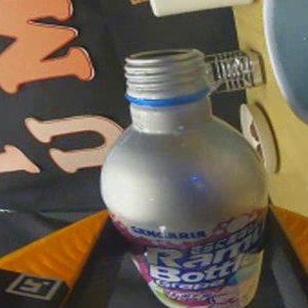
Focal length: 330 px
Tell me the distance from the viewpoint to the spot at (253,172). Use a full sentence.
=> From the viewpoint of this photo, the spot at (253,172) is 115 mm away.
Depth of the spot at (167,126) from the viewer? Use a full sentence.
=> The camera's distance to the spot at (167,126) comes out to 108 mm.
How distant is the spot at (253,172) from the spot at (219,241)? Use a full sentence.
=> The real-world distance between the spot at (219,241) and the spot at (253,172) is approximately 31 mm.
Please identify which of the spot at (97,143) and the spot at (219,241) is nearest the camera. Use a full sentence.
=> Comparing the spot at (97,143) and the spot at (219,241), the smaller distance from the camera belongs to the spot at (219,241).
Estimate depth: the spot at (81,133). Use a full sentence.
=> The spot at (81,133) sits 1037 mm from the camera.
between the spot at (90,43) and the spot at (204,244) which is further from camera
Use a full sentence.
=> In this photo, of the spot at (90,43) and the spot at (204,244), the more distant one is the spot at (90,43).
